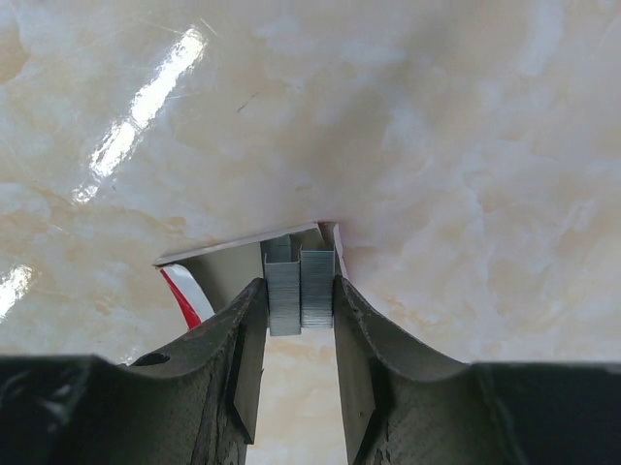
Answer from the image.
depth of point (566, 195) Point (566, 195) has a depth from the camera of 16.3 centimetres.
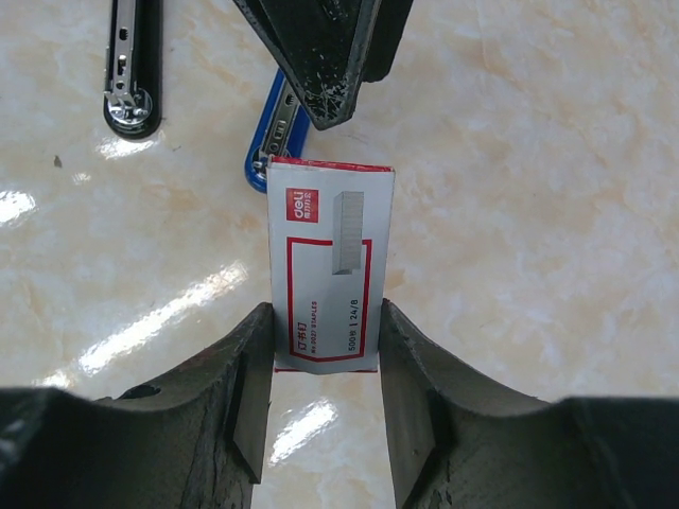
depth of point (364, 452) Point (364, 452) has a depth from the camera of 28.9 centimetres.
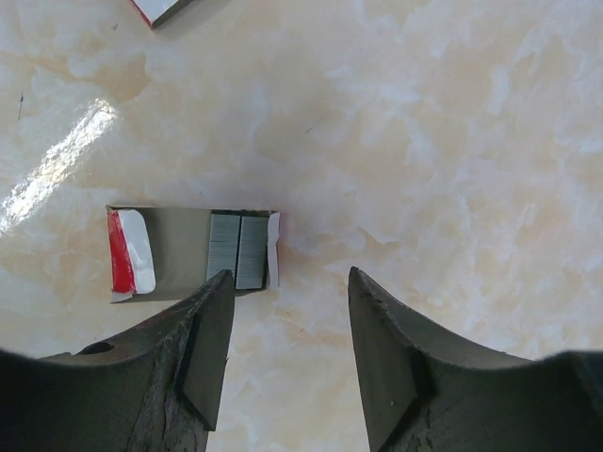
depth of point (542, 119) Point (542, 119) has a depth from the camera of 21.5 centimetres.
